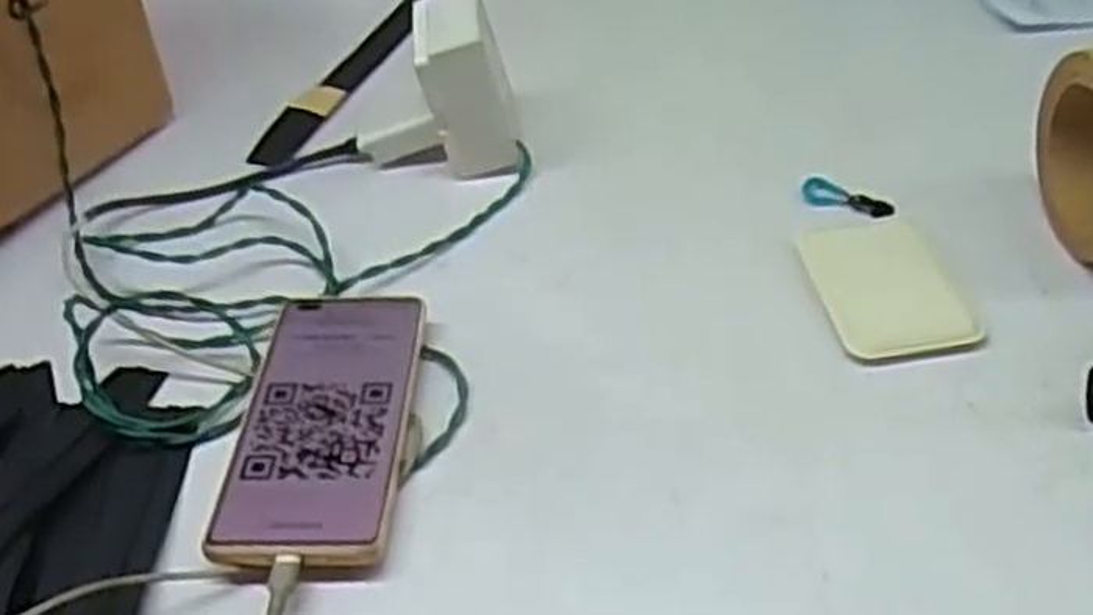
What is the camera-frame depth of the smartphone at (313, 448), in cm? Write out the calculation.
Edges: (352, 298), (305, 566)
Real span across the view ≈ 12.9 cm
Span in the image = √((352 - 305)² + (566 - 298)²) = 272 px
Focal length ≈ 1150 px
Depth = focal length × real span / span in the image = 1150 × 12.9 / 272 = 54.5 cm
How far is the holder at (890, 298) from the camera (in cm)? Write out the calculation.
Edges: (796, 239), (983, 338)
Real span across the view ≈ 10.9 cm
Span in the image = √((983 - 796)² + (338 - 239)²) = 212 px
Depth = focal length × real span / span in the image = 1150 × 10.9 / 212 = 59.1 cm
